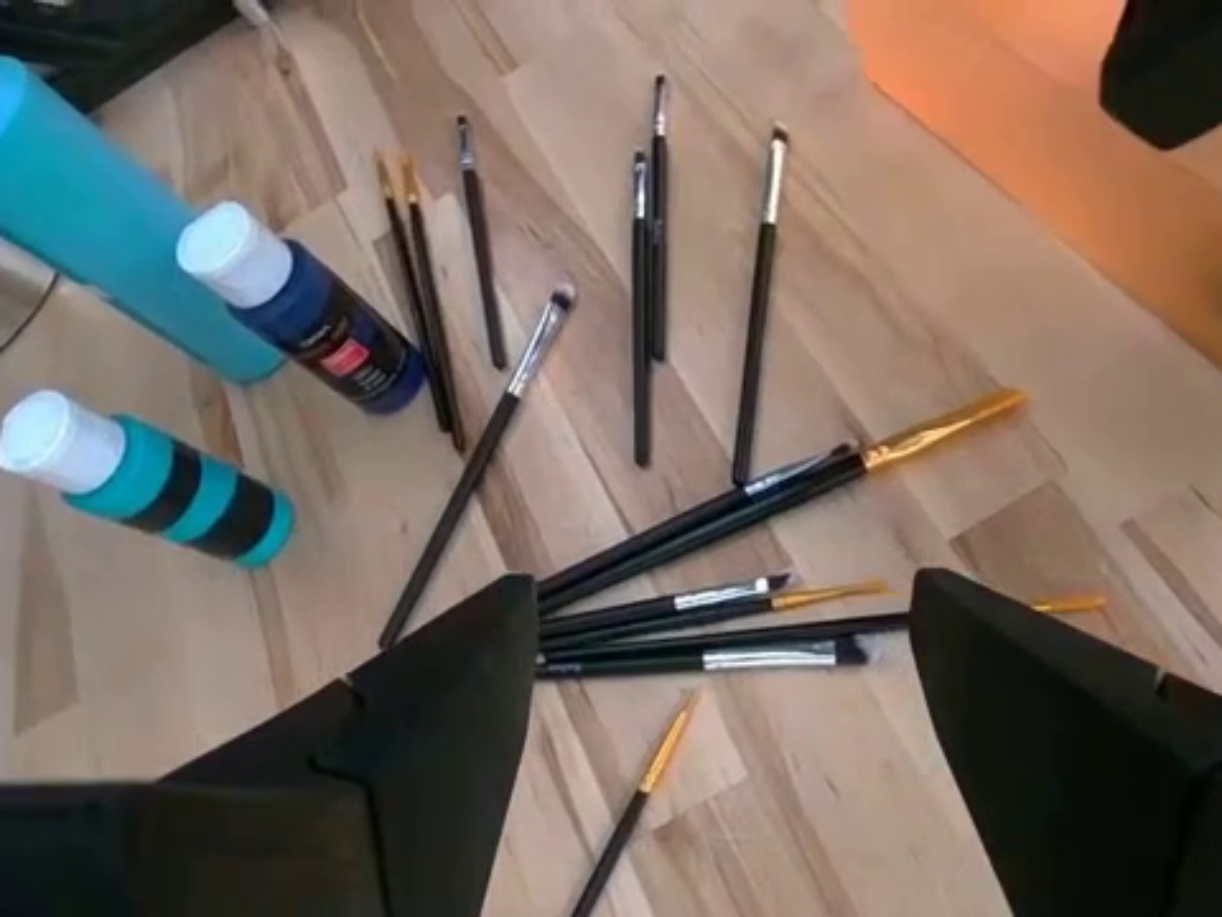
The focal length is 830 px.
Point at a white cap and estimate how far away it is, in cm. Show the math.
Pixel: (59, 436)
Edges: (47, 482), (75, 403)
Size in the image = sqrt((75 - 47)^2 + (482 - 403)^2) = 84 px
True size: about 2.5 cm
Depth = focal length * true size / size in the image = 830 * 2.5 / 84 = 24.7 cm
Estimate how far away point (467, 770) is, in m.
0.077
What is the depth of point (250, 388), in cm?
36.4
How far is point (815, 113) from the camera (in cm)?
33.2
